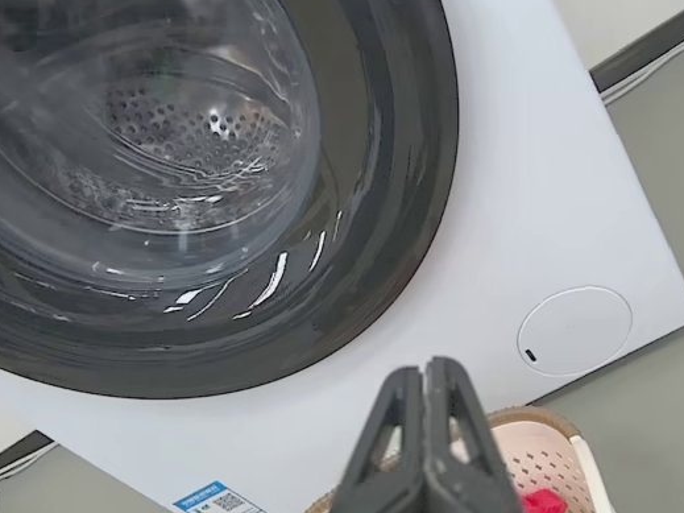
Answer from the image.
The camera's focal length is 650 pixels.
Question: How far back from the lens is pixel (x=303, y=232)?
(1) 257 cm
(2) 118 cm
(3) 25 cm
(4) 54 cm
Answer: 4

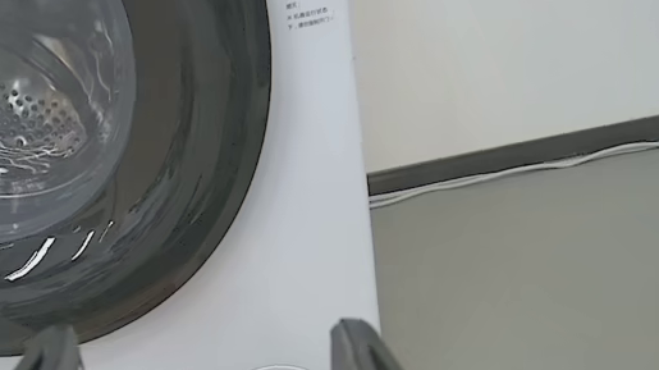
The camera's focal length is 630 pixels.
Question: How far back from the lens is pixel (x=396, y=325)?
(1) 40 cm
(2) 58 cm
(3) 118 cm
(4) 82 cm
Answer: 4

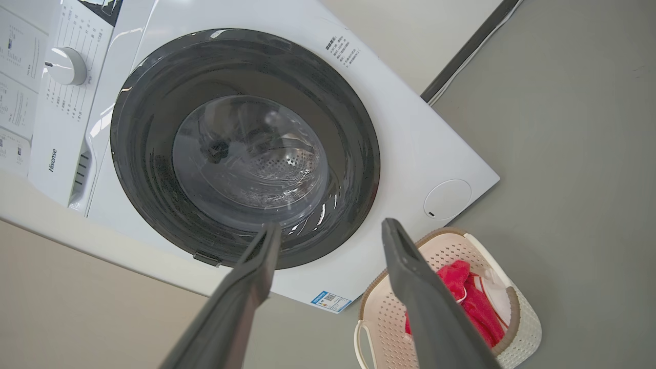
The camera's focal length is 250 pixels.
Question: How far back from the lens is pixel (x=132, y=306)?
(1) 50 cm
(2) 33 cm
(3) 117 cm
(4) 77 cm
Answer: 3

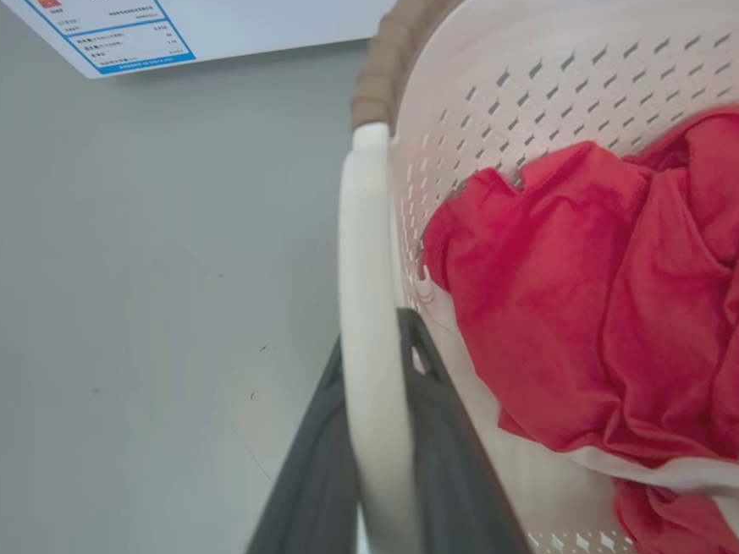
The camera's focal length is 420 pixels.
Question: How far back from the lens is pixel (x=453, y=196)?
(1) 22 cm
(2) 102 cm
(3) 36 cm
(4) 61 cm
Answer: 1

